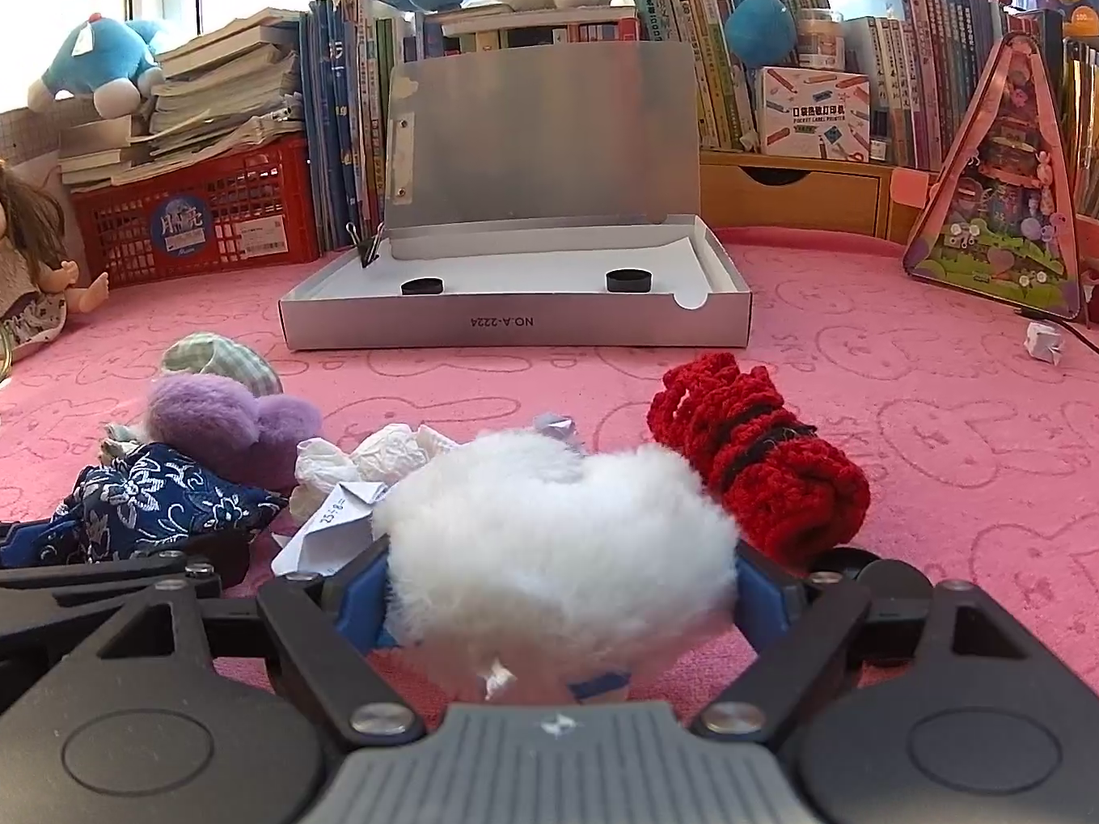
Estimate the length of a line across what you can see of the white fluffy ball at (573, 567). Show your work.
True size ~ 6.9 cm
Edges: (388, 560), (735, 575)
Size in the image = sqrt((735 - 388)**2 + (575 - 560)**2) = 347 px
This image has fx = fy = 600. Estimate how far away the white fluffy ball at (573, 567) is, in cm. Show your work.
Distance = focal length * true size / size in the image = 600 * 6.9 / 347 = 11.9 cm
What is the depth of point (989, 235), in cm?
41.7
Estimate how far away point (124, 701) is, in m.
0.049
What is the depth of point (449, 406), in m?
0.299
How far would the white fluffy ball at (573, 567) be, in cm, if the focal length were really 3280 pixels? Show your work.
Distance = focal length * true size / size in the image = 3280 * 6.9 / 347 = 65.2 cm
